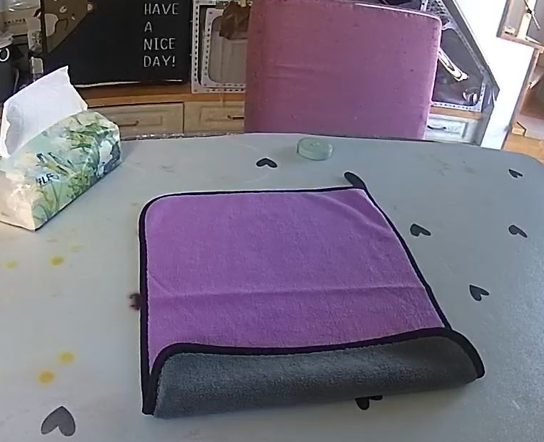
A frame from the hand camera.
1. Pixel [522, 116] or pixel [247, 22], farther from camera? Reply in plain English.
pixel [522, 116]
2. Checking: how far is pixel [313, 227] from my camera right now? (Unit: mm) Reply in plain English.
Somewhere near 617 mm.
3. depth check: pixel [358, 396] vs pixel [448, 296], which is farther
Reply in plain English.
The farther one is pixel [448, 296].
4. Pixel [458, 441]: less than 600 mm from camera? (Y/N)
Y
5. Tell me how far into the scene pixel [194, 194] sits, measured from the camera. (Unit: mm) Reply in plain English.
650 mm from the camera.
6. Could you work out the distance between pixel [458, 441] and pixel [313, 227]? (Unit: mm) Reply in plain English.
Close to 298 mm.
